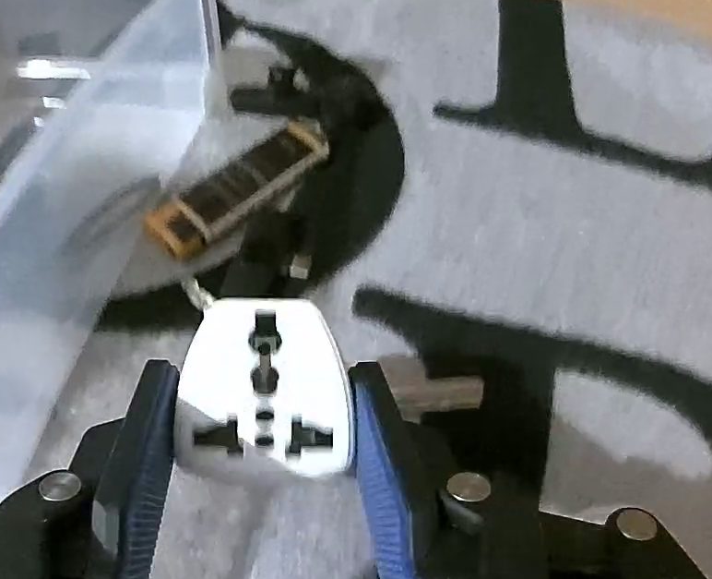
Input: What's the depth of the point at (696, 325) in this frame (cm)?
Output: ~19 cm
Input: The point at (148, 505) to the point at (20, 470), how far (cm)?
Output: ~10 cm
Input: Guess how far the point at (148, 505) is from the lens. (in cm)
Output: ~8 cm
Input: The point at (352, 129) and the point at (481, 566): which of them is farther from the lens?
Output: The point at (352, 129)
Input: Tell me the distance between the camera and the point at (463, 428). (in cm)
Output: ~17 cm
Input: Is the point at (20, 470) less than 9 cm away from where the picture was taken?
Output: No
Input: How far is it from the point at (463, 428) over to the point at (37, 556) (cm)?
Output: ~13 cm
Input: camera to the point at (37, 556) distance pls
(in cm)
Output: ~6 cm
